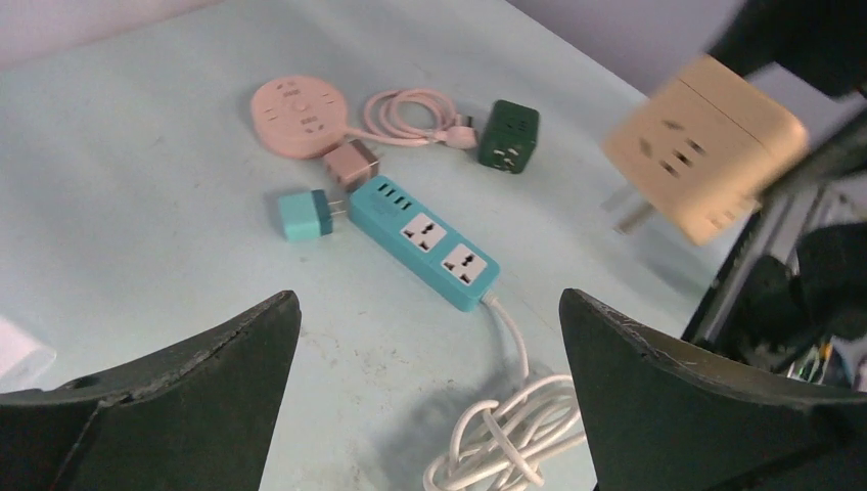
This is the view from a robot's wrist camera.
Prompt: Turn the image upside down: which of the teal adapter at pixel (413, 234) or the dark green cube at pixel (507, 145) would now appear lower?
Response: the dark green cube

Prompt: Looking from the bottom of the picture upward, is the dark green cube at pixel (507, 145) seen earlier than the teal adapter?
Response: no

